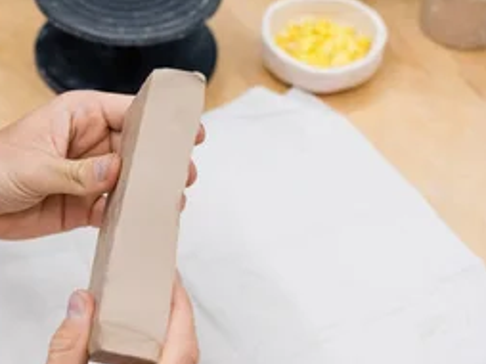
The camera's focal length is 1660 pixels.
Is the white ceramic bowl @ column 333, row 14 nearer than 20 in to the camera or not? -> no
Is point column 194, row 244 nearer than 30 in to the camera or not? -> no
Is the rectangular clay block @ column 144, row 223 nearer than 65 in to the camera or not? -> yes
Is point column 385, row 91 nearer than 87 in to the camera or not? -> yes
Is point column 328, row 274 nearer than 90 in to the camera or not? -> yes
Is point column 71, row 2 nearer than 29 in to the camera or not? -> no
